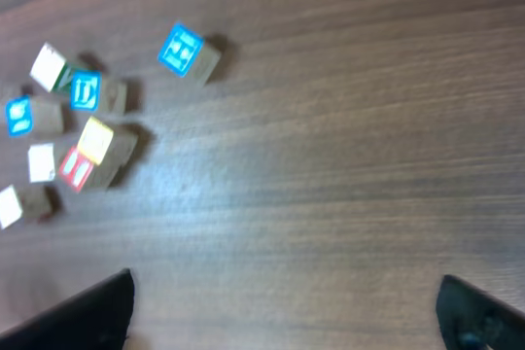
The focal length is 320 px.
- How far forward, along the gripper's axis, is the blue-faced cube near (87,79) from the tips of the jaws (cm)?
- 19.7 centimetres
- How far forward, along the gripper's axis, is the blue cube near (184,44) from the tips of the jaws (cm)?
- 18.4 centimetres
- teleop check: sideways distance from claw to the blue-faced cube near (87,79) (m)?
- 0.167 metres to the left
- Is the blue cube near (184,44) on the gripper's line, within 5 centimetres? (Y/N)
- N
